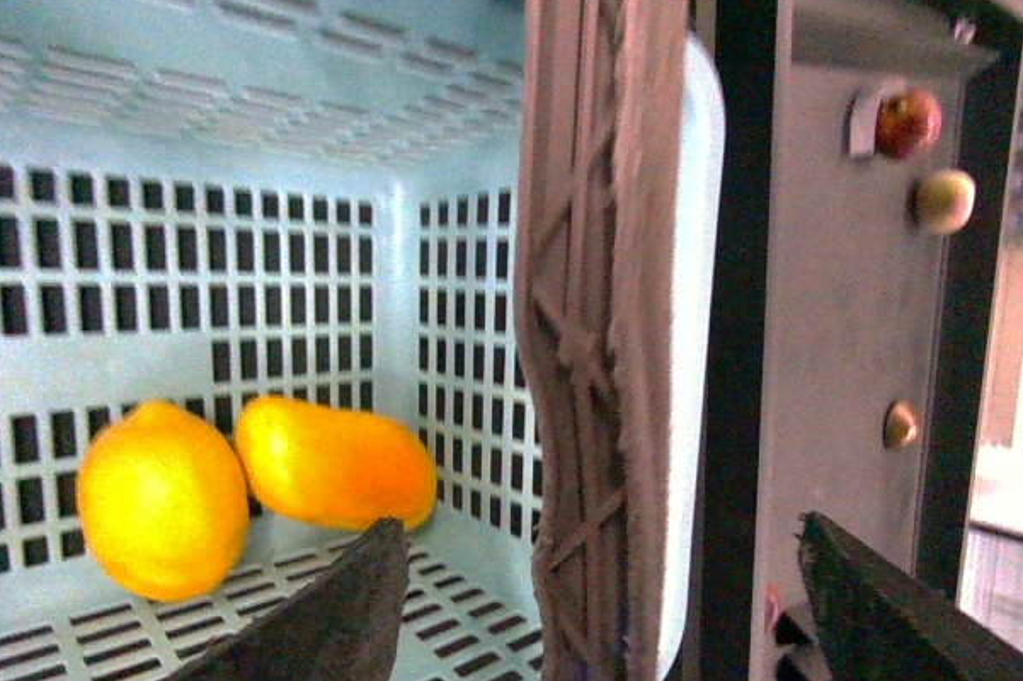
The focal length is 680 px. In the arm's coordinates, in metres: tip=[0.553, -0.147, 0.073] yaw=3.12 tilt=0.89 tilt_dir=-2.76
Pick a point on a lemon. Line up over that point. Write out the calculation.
Lemon: pixel (164, 511)
Going straight down, the gripper lands at: (36, 338)
Error right in the picture ~ 0.024 m
Error up in the picture ~ -0.068 m
Picture right, in the arm's axes = (cos(yaw), sin(yaw)) = (cos(3.12), sin(3.12)) = (-1.000, 0.022)
Picture up, in the arm's axes = (-sin(yaw), cos(yaw)) = (-0.022, -1.000)
Move = error right * picture right + error up * picture up = 0.024 * (-1.000, 0.022) + (-0.068) * (-0.022, -1.000) = (-0.023, 0.069) m
Target = tip + move = (0.553, -0.147) + (-0.023, 0.069) = (0.530, -0.078) m
Length of the move = sqrt((-0.023)**2 + 0.069**2) = 0.073 m
Lined up before the move (within 0.02 m)? 0.073 >= 0.02, so no
